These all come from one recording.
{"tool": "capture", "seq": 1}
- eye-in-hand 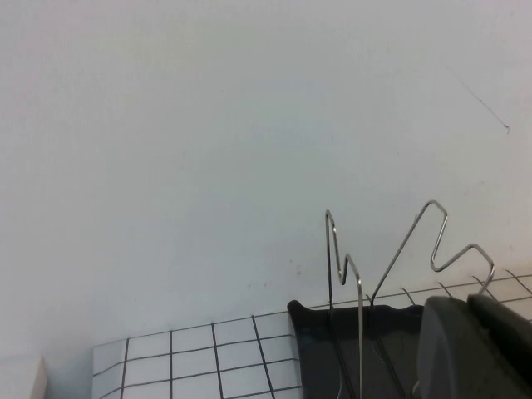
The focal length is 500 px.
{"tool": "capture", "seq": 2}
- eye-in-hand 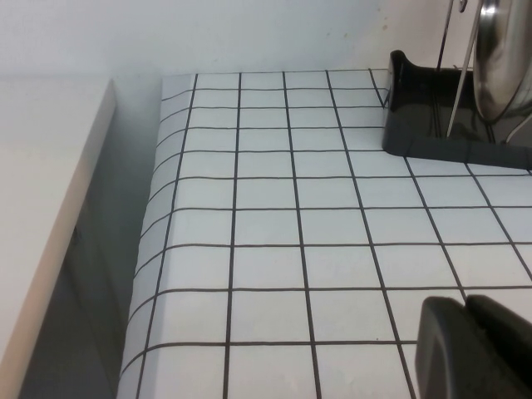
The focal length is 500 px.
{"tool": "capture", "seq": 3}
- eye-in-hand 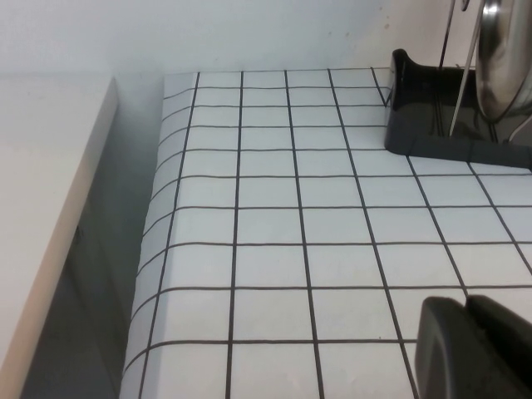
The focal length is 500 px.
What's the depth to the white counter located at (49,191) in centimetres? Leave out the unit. 42.0
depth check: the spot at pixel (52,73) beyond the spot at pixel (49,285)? Yes
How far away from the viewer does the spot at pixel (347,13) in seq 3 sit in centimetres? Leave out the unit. 55.7
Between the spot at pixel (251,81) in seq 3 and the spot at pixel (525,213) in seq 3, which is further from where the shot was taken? spot at pixel (251,81) in seq 3
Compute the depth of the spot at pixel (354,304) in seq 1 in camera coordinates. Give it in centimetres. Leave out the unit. 64.3
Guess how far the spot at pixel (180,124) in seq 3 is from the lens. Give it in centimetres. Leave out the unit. 50.2
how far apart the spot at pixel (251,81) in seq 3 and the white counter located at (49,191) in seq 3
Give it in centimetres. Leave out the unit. 25.4
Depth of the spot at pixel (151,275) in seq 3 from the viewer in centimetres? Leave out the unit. 34.8
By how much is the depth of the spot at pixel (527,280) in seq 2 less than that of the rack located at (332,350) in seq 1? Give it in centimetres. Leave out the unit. 23.4
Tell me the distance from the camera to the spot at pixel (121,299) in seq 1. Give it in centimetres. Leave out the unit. 58.5
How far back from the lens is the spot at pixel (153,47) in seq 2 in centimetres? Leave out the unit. 56.8
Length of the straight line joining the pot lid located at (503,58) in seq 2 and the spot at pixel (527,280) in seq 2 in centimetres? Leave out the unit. 19.1
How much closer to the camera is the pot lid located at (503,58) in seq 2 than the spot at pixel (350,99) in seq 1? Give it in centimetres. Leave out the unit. 12.0
